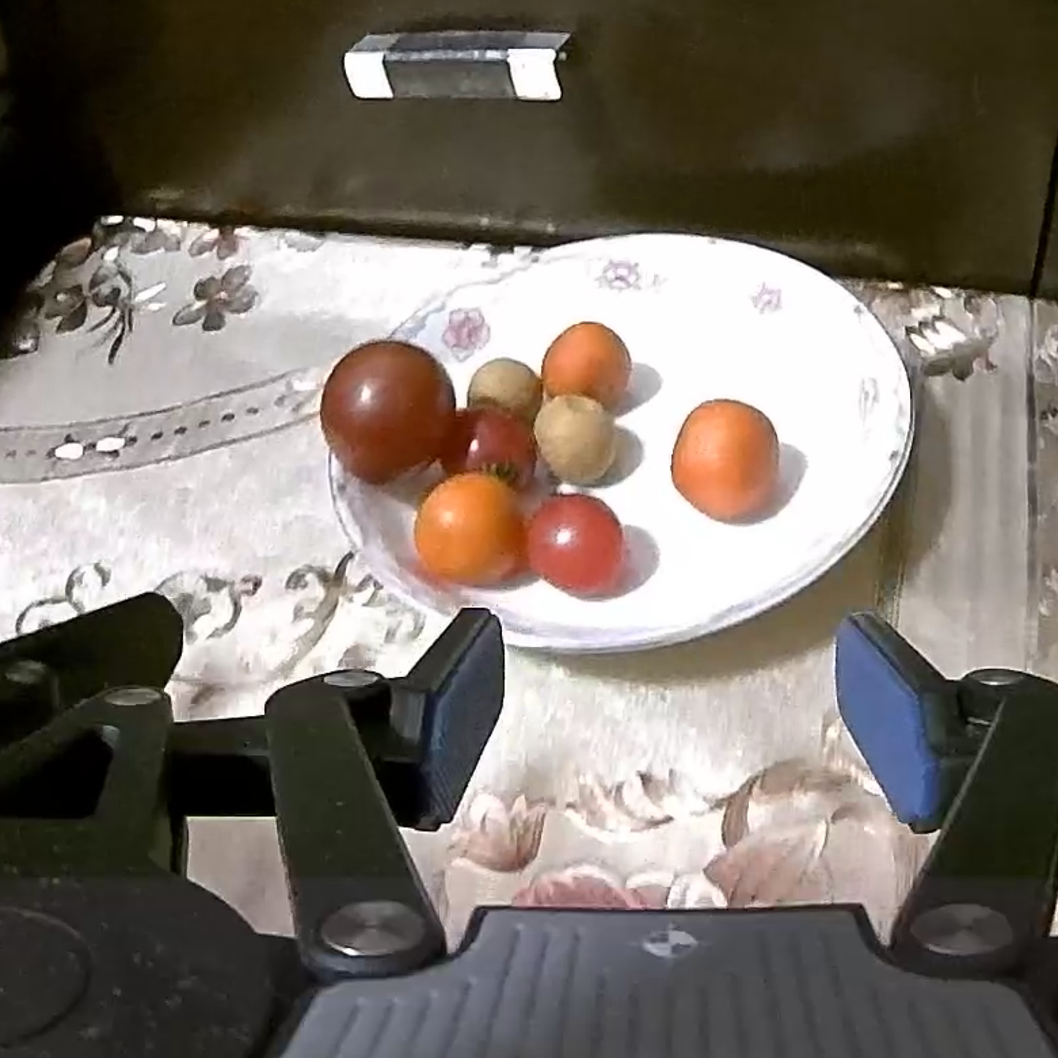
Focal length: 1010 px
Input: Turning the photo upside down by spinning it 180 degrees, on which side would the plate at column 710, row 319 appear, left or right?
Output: Left.
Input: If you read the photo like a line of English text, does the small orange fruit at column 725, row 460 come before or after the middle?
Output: After.
